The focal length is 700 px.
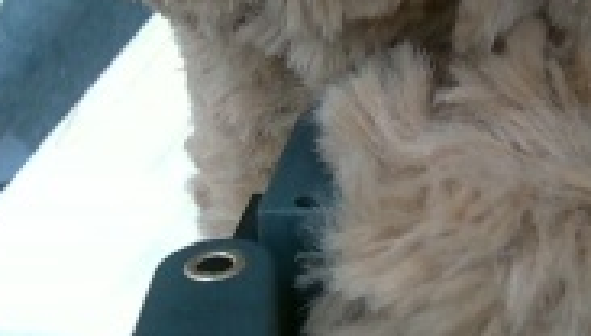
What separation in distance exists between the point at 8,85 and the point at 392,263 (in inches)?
62.70

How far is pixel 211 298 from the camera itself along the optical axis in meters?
0.073

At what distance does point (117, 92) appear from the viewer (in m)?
0.446

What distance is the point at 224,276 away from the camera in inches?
3.03

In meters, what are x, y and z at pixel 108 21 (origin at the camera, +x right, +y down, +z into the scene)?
(-0.365, -0.295, 1.516)

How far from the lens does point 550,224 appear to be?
2.73 inches

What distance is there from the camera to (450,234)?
71mm

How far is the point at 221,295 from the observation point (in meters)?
0.073

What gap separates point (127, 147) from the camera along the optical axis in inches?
16.69

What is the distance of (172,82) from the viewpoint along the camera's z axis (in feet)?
1.419

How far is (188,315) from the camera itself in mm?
71

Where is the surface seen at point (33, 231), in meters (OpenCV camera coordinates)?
(-0.141, 0.035, 0.422)

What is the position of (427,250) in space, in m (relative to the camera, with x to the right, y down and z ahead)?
(0.014, 0.008, 0.071)

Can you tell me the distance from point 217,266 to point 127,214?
33.0cm
